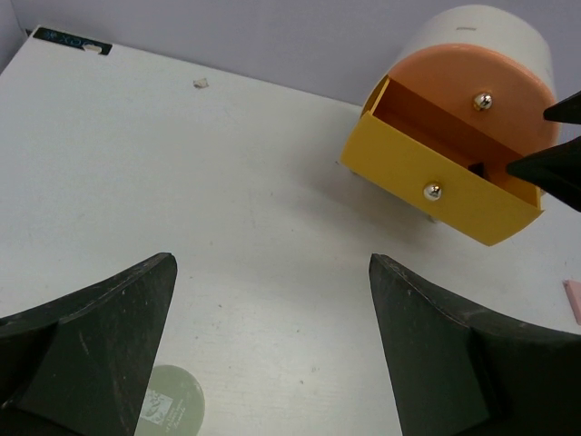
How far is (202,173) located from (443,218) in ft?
1.06

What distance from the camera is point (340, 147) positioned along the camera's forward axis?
24.19 inches

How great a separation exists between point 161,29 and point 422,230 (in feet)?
1.76

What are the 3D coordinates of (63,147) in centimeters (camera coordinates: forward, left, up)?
(46.0, 28.8, 9.6)

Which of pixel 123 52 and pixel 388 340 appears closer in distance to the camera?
pixel 388 340

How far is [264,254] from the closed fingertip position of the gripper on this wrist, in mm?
309

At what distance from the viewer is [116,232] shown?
417mm

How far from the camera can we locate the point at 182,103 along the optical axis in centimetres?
56.6

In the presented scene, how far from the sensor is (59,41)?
1.861 feet

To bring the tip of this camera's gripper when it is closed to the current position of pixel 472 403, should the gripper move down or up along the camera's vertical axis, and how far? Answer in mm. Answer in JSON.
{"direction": "down", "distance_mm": 18}

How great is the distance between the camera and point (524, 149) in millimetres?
427

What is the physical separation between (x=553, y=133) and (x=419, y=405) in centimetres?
44.0

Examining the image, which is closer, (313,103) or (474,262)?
(474,262)

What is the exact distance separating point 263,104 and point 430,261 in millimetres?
375

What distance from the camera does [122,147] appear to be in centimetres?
48.7

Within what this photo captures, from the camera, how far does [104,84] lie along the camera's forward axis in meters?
0.54

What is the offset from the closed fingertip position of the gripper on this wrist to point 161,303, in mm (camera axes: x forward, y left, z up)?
(-14, 41, -15)

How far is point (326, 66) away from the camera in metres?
0.64

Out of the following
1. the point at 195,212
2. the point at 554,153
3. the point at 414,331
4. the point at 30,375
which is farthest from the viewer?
the point at 195,212

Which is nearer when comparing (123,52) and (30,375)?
(30,375)

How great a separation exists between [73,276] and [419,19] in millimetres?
615

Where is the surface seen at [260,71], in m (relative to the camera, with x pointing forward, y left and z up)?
(0.646, 0.041, 0.273)

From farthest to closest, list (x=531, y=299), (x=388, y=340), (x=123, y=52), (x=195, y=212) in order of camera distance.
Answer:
(x=123, y=52) > (x=531, y=299) > (x=195, y=212) > (x=388, y=340)

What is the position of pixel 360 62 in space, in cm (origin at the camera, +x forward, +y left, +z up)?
(62.9, -13.7, 28.2)

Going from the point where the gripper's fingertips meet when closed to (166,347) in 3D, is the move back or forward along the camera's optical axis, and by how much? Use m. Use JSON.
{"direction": "forward", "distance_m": 0.215}

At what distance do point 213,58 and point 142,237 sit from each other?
0.37 m

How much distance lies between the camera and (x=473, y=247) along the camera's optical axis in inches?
22.56
